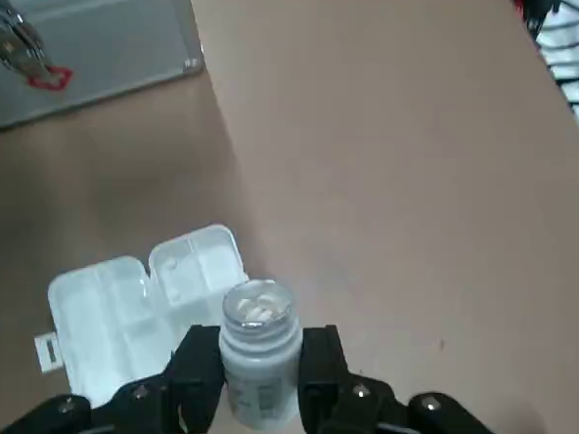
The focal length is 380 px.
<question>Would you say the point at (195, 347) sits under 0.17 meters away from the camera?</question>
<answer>yep</answer>
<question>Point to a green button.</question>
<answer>no green button visible</answer>
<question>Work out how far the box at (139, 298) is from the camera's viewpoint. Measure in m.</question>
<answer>0.311</answer>
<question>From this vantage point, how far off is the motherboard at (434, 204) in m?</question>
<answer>not visible</answer>
